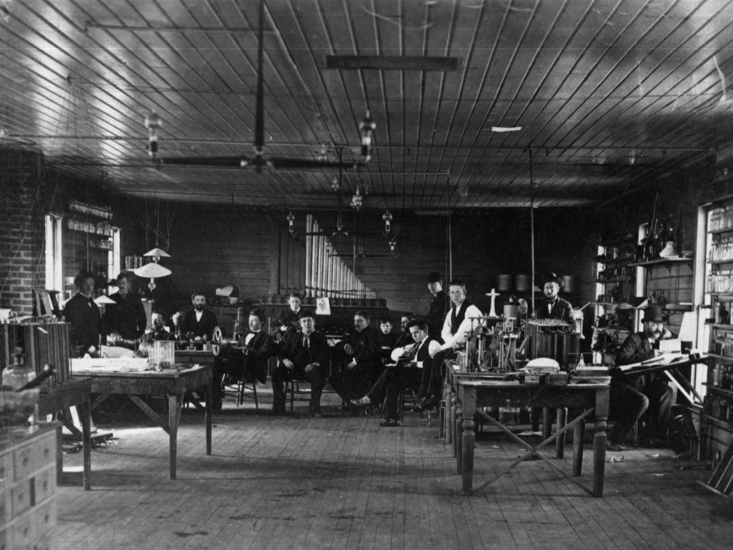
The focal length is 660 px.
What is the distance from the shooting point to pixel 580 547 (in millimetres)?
3949

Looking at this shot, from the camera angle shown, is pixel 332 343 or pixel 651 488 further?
pixel 332 343

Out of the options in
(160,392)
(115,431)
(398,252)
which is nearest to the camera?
(160,392)

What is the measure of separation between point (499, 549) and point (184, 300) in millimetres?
10477

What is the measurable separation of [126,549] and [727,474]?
4.32 m

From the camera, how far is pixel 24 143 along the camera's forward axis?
6.03 m

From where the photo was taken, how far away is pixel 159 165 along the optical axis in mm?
4004

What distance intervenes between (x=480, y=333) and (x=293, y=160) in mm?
2859

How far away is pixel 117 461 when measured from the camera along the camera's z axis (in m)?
5.66

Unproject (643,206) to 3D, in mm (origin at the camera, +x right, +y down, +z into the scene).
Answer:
(4052, -1005, 9590)

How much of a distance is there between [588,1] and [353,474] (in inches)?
154

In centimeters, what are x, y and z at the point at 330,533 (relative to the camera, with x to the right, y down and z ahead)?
(-23, 161, 409)

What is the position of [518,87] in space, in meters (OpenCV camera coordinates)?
(1.13, -1.39, 4.86)

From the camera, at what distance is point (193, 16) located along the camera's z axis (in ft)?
12.2

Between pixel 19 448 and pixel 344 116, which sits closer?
pixel 19 448

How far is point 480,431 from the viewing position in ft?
23.5

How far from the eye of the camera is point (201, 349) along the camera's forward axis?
8.42 metres

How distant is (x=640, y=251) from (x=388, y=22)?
644 cm

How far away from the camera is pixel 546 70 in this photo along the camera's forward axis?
178 inches

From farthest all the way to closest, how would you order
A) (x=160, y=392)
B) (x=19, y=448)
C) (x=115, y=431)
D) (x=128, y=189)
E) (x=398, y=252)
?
(x=398, y=252) → (x=128, y=189) → (x=115, y=431) → (x=160, y=392) → (x=19, y=448)

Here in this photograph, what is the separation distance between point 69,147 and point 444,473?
15.5 feet

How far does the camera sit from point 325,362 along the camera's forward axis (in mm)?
8714

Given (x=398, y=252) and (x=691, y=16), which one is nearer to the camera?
(x=691, y=16)
